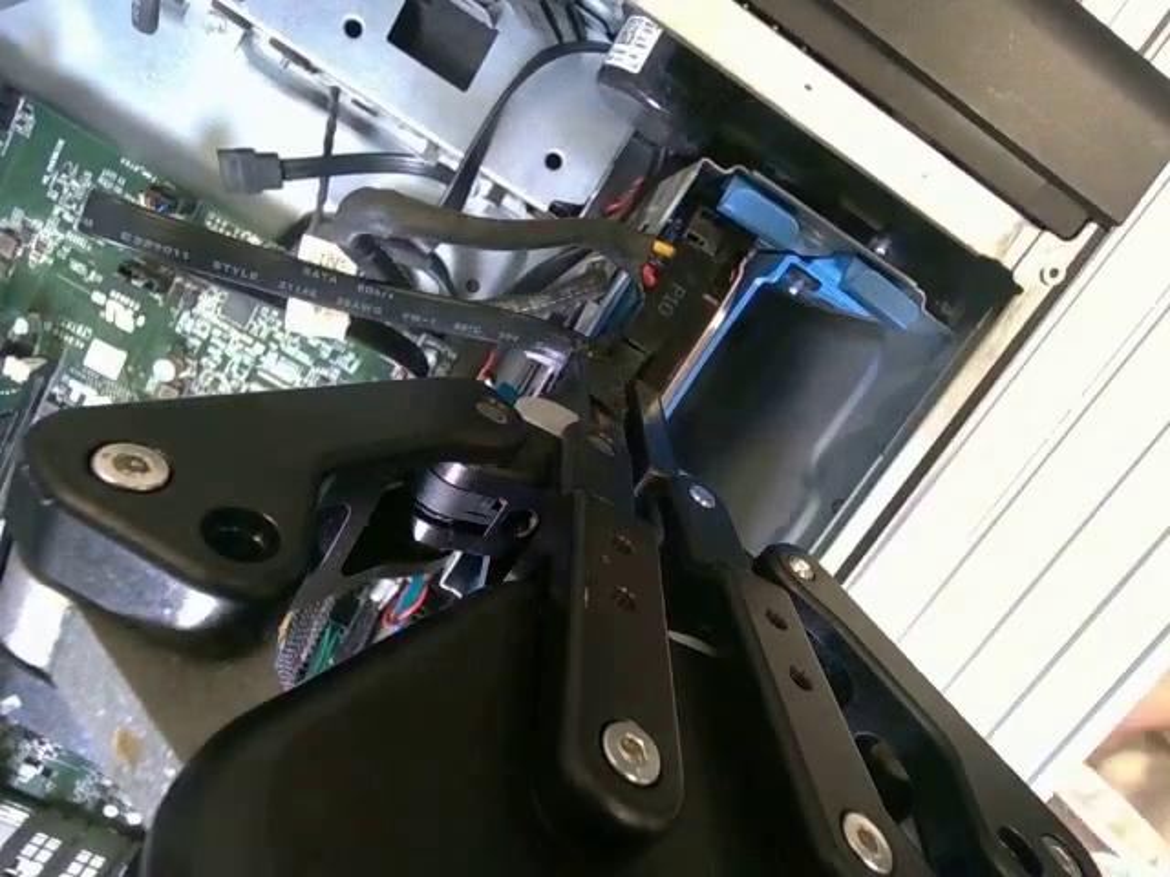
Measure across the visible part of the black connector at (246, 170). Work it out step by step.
True size ≈ 1.9 cm
Edges: (220, 170), (282, 170)
Size in the image = 282 - 220 = 62 px
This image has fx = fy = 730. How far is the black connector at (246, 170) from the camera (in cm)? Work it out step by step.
Distance = focal length * true size / size in the image = 730 * 1.9 / 62 = 22.4 cm
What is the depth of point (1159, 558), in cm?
35.1
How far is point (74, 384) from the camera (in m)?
0.283
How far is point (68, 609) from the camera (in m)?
0.065
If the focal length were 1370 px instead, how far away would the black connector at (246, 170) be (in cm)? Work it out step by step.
Distance = focal length * true size / size in the image = 1370 * 1.9 / 62 = 42.0 cm
